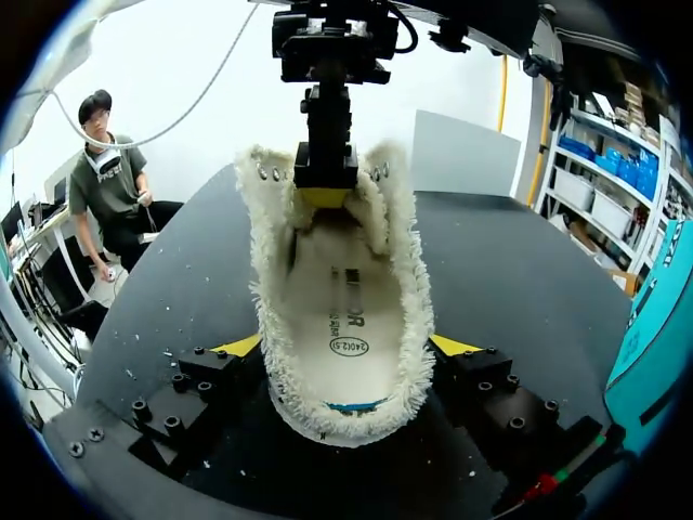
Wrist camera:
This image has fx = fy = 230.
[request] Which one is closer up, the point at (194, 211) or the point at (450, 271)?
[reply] the point at (450, 271)
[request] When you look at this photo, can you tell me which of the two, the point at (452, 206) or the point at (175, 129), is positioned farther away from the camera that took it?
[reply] the point at (175, 129)
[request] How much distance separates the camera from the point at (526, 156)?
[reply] 1.438 m
